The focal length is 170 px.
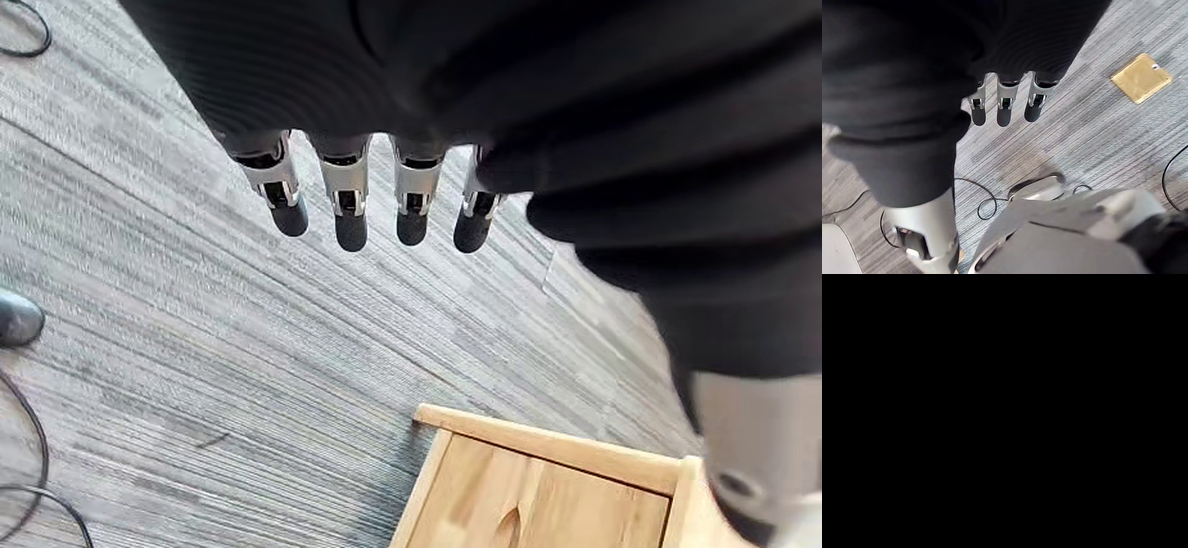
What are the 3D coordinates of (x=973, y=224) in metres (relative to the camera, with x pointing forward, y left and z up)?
(0.641, 0.098, -0.301)

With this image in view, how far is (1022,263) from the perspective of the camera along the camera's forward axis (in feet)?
0.287

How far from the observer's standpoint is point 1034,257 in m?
0.086

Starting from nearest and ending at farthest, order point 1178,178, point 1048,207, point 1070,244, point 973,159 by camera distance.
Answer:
point 1070,244
point 1048,207
point 1178,178
point 973,159

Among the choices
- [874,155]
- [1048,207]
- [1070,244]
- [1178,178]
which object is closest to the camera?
[874,155]

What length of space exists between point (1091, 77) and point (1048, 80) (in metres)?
0.508

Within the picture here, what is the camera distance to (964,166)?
26.36 inches

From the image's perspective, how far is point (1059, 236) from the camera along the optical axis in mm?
88

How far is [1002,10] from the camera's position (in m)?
0.052

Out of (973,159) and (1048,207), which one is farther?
(973,159)

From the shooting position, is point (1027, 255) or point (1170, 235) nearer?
point (1170, 235)

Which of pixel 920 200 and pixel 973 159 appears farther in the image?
pixel 973 159

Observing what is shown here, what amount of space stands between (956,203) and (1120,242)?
66.3 cm

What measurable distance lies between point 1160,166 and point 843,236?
1.339 metres

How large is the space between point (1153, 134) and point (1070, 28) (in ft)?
1.895

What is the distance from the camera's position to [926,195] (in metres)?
0.062

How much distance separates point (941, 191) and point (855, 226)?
3.792 feet

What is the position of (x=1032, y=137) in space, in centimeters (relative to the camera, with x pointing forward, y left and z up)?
(58.8, -10.9, 2.2)

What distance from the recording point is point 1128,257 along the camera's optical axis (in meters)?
0.066

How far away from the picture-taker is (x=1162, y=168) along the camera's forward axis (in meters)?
0.470

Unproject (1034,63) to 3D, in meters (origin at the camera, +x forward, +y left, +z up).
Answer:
(0.079, -0.016, 0.037)

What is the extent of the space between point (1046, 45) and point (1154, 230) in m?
0.085

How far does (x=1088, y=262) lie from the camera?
7.1 cm
